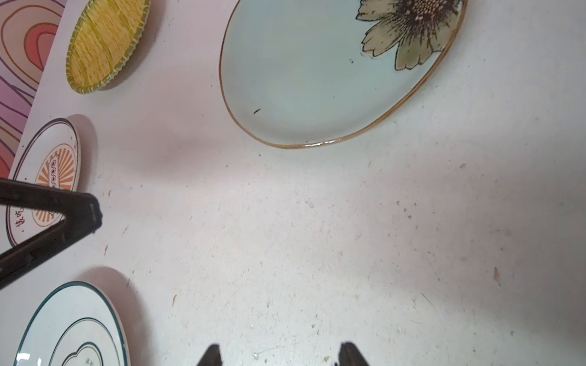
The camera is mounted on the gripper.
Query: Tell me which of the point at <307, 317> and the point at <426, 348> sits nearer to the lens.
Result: I'd say the point at <426, 348>.
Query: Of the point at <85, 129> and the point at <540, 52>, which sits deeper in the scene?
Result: The farther one is the point at <85, 129>.
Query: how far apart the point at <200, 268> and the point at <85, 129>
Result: 29.1 cm
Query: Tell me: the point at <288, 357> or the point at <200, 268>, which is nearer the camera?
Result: The point at <288, 357>, it seems.
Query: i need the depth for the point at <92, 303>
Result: 28.6 cm or so.
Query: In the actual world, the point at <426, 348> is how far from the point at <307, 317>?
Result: About 7.6 cm apart.
